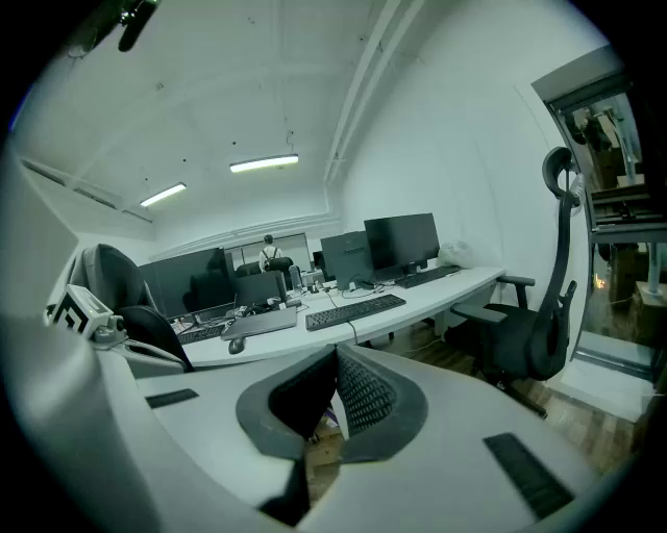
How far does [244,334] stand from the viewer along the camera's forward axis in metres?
0.604

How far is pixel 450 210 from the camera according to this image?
45.35 inches

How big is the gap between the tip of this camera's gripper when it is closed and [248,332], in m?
0.676

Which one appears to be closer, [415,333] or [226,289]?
[226,289]

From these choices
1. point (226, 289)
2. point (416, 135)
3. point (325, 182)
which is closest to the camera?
point (226, 289)

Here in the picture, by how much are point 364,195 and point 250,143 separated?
2406 millimetres

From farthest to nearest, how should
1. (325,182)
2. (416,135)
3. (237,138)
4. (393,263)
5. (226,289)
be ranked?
1. (325,182)
2. (237,138)
3. (416,135)
4. (393,263)
5. (226,289)

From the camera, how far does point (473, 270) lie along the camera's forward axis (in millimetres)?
888

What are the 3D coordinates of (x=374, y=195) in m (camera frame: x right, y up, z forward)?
(0.617, 1.121, 2.325)

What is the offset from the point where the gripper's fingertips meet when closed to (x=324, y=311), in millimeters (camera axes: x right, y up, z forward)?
(-44, -159, 600)

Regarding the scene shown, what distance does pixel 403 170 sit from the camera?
159.4 centimetres

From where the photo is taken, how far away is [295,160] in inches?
96.81

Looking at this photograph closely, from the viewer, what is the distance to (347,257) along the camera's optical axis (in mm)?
1107

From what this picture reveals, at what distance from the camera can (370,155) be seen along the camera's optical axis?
2.174 m

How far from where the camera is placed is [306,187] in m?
3.499

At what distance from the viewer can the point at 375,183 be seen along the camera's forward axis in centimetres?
222.4

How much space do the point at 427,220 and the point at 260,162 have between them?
8.977 ft

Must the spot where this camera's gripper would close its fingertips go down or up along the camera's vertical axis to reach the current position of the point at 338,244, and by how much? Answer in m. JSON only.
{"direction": "up", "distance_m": 0.237}

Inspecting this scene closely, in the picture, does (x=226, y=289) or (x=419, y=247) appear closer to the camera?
(x=226, y=289)

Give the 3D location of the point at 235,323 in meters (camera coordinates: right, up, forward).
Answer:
(-0.550, -0.314, 0.747)

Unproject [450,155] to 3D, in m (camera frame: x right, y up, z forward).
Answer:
(0.962, 0.924, 0.978)

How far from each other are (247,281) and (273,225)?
9.356 ft

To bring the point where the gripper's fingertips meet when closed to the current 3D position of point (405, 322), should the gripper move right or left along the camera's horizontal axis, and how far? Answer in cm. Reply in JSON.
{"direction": "right", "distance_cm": 28.7}

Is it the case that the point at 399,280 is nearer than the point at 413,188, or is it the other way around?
the point at 399,280

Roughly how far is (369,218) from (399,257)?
1727 mm

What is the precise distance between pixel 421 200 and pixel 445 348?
1.481m

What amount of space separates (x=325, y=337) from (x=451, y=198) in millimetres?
1447
